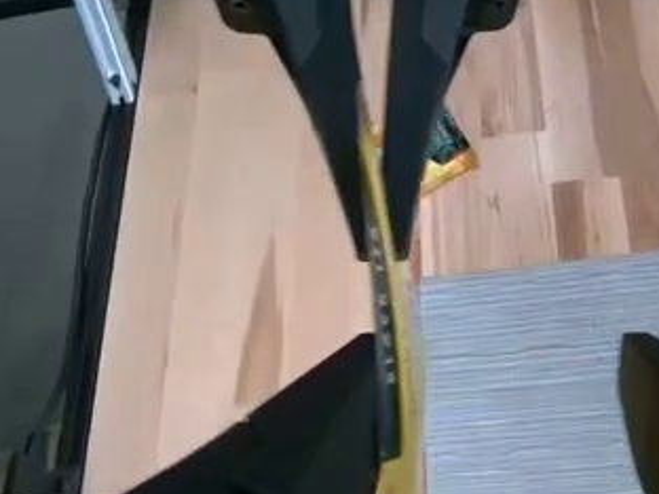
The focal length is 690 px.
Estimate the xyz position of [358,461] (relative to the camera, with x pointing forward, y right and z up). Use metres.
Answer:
(0.085, 0.004, -0.026)

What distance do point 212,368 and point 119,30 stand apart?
0.284 metres

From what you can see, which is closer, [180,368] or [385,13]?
[180,368]

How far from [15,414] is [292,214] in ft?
4.254

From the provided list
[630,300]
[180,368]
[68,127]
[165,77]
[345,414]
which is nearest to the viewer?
[345,414]

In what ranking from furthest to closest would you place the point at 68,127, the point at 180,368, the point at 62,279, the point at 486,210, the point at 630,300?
the point at 68,127 → the point at 62,279 → the point at 180,368 → the point at 486,210 → the point at 630,300

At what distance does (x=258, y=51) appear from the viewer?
1.828ft

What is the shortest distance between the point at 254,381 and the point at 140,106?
0.252 m

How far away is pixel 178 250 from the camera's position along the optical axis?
51.6cm

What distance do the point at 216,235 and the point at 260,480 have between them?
0.452m

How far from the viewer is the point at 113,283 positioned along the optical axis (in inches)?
20.69

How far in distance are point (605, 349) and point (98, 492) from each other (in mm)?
334

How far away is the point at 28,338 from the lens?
1.632 meters

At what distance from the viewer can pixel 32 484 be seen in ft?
1.477

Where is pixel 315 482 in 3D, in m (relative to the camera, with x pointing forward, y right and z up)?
(0.068, -0.001, -0.023)

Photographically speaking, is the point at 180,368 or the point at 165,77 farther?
the point at 165,77

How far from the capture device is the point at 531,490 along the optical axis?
14.74 inches

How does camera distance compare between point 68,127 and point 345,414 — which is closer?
point 345,414

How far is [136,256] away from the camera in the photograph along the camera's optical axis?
1.730 feet

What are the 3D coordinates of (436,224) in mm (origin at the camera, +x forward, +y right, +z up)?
(452, 72, 15)

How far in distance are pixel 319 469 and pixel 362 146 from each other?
0.077 meters

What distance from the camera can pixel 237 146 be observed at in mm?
531

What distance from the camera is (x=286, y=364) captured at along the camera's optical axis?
0.456m
